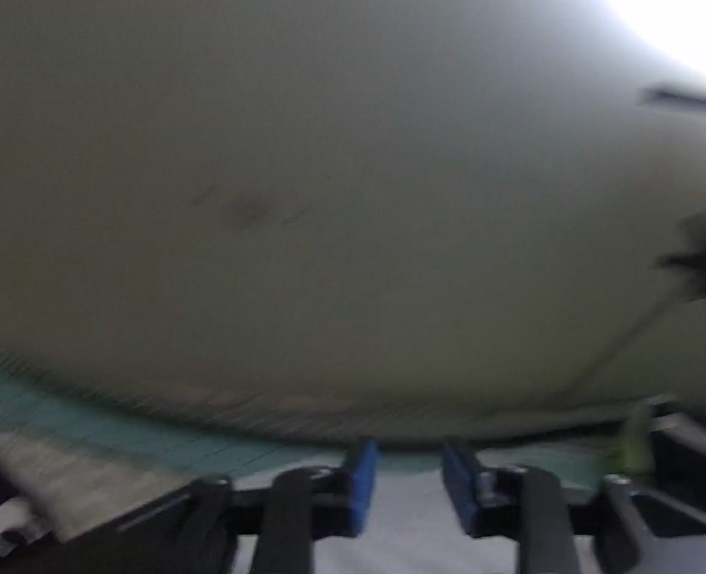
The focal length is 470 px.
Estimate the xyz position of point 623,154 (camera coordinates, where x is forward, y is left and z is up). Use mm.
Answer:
(395, -264, 141)

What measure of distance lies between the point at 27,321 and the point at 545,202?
1.738ft

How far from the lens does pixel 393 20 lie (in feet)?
1.055

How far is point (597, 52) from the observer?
1.131ft

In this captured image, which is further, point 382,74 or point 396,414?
point 396,414

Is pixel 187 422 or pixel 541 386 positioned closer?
pixel 187 422

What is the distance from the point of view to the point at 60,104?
307 millimetres

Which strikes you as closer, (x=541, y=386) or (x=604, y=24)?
(x=604, y=24)

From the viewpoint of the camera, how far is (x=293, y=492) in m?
0.085

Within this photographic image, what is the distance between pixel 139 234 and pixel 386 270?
0.742ft

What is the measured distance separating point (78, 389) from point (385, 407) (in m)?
0.347

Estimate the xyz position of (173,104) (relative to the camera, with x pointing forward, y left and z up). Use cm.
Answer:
(32.9, 14.4, 14.6)

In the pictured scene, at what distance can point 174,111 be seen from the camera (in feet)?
1.089

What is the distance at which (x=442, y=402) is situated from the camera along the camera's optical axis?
1.686 ft

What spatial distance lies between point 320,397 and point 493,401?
20.8 cm

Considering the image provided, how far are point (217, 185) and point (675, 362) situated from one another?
632 mm

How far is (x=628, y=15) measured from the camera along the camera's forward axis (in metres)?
0.324

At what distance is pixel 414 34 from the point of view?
1.079 ft

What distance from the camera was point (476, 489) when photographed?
0.091 meters

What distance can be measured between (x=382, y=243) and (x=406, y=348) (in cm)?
12.0

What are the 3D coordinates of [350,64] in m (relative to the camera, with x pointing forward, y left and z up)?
(0.335, 0.006, 0.175)
